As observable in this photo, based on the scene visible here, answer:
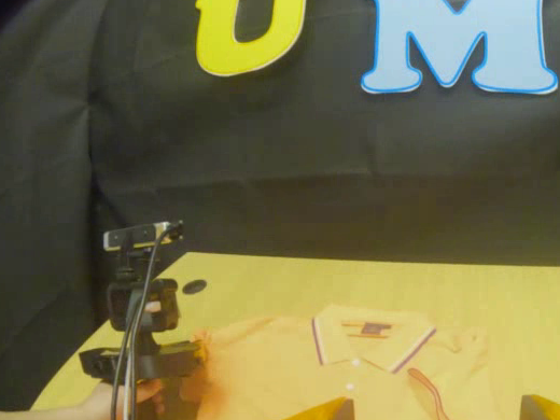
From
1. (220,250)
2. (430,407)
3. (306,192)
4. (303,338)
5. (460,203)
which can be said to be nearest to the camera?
(430,407)

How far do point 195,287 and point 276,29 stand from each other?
0.593 m

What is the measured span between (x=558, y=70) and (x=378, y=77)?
320mm

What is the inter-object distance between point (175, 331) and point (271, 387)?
0.244 metres

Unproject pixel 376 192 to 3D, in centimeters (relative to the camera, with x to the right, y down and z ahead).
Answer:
(18.0, -3.9, 62.9)

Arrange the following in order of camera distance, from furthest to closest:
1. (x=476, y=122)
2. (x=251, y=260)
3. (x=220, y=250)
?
(x=220, y=250) → (x=251, y=260) → (x=476, y=122)

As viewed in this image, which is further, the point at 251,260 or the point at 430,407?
the point at 251,260

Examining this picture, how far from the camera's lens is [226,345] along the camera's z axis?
48.9cm

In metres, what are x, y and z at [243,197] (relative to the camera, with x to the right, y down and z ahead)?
(-0.083, -0.032, 0.774)

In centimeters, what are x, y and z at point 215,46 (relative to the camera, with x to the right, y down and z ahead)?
(-19.2, -40.7, 69.2)

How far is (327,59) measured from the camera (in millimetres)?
603

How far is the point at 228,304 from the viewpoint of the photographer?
60.1cm

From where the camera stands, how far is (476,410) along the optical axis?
253mm

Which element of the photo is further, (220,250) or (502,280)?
(220,250)

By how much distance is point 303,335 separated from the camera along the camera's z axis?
18.13 inches

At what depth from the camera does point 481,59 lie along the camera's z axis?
46.7 cm

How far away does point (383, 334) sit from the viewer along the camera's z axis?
0.423 metres

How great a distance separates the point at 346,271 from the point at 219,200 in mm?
361

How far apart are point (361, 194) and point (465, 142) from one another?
22.4 cm

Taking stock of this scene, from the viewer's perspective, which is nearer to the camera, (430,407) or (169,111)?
(430,407)

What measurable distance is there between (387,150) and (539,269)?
0.383 meters

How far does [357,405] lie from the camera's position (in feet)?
1.056

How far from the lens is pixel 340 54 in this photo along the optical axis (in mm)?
588
